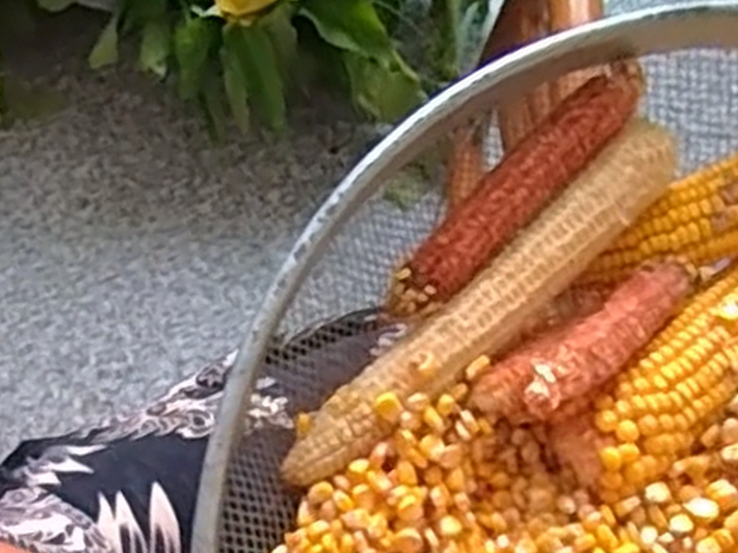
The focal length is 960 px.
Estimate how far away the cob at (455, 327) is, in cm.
43.5
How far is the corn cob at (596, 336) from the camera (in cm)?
43.4
